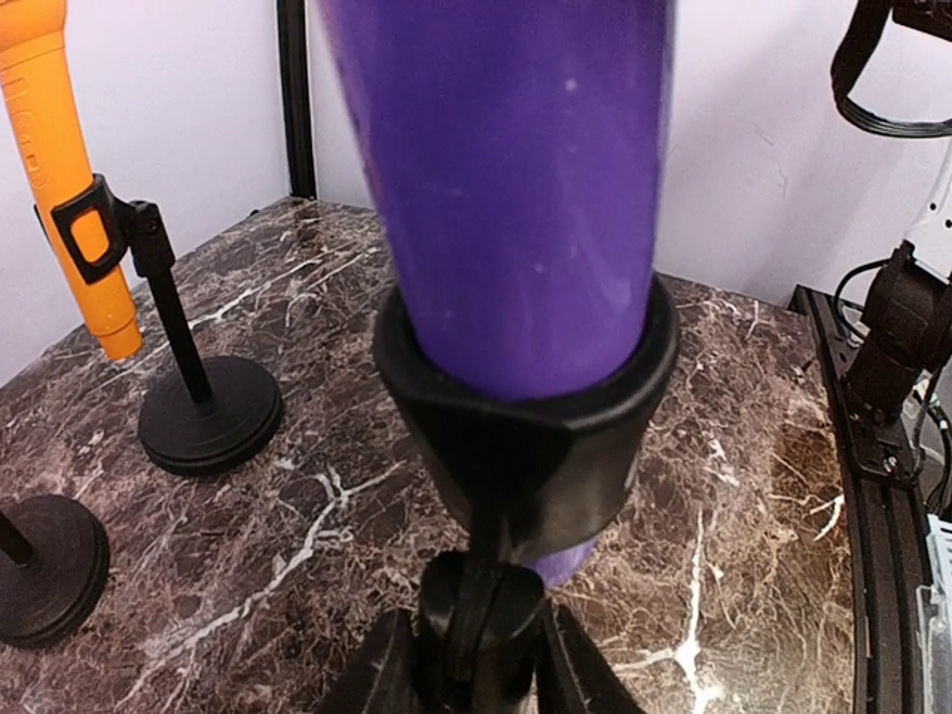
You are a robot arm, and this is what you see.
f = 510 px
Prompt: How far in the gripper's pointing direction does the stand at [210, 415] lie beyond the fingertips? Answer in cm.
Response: 21.3 cm

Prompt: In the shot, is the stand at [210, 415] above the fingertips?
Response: yes

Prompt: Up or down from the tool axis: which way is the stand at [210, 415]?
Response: down

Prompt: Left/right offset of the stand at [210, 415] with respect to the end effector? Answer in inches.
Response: left by 7.0 in

